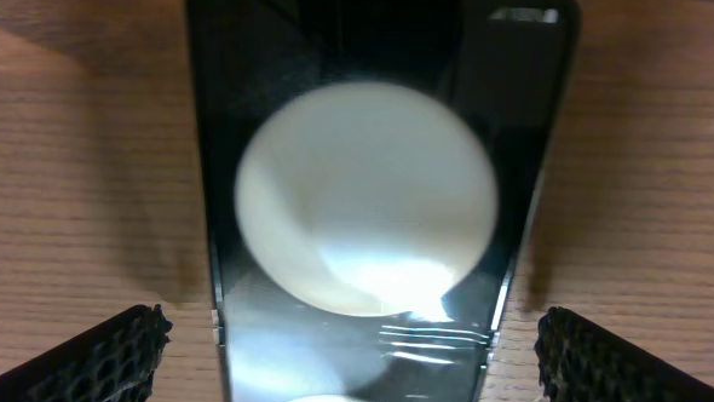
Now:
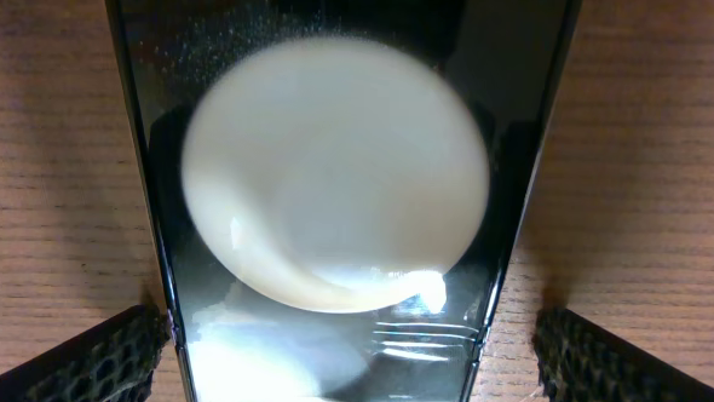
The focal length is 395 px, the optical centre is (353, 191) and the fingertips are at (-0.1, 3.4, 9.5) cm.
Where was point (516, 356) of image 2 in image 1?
[522, 362]
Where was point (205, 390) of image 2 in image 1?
[239, 386]
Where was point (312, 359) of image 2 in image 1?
[336, 359]
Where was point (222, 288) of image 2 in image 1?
[260, 291]
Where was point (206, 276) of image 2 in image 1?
[248, 280]
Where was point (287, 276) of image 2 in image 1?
[318, 282]
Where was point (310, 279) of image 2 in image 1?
[338, 284]
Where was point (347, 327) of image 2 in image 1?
[368, 330]
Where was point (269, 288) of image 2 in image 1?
[302, 292]
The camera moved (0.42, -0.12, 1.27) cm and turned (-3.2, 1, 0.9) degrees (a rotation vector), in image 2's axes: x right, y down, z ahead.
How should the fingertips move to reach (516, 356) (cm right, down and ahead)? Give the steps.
Same point in image 1: (522, 362)
Lens distortion: small
With the camera's turn undone = (522, 362) rotated by (3.2, -1, -0.9) degrees = (513, 333)
Shift in y = 333 - 356 = -23 px
Pixels from centre = 333 - 191 = 142 px
Depth = (focal length * move down - pixels from centre * move ahead) / shift = (395 * (-0.12) - 142 * 1.27) / (-23) = (-47.4 - 180.34) / (-23) = -227.74 / (-23) = 9.9 cm
Right of the camera = (x - centre x) * depth / focal length = (516 - 353) * 9.9 / 395 = 4.1 cm
Down from the camera = (y - centre y) * depth / focal length = (356 - 191) * 9.9 / 395 = 4.1 cm
Offset = (right, down, depth) - fingertips = (4.1, 4.1, 9.9) - (-0.1, 3.4, 9.5) = (4.2, 0.7, 0.4) cm
Between the fingers? maybe
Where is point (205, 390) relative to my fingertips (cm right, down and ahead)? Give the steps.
Same point in image 1: (239, 386)
Lens distortion: small
With the camera's turn undone = (239, 386) rotated by (3.2, -1, -0.9) degrees = (237, 362)
Shift in x = 237 - 205 = 32 px
Pixels from centre = 237 - 353 = -116 px
Depth = (focal length * move right - pixels from centre * move ahead) / shift = (395 * 0.42 - (-116) * 1.27) / 32 = (165.9 - (-147.32)) / 32 = 313.22 / 32 = 9.8 cm
Right of the camera = (x - centre x) * depth / focal length = (205 - 353) * 9.8 / 395 = -3.7 cm
Down from the camera = (y - centre y) * depth / focal length = (390 - 191) * 9.8 / 395 = 4.9 cm
Offset = (right, down, depth) - fingertips = (-3.7, 4.9, 9.8) - (-0.1, 3.4, 9.5) = (-3.6, 1.5, 0.3) cm
Between the fingers? maybe
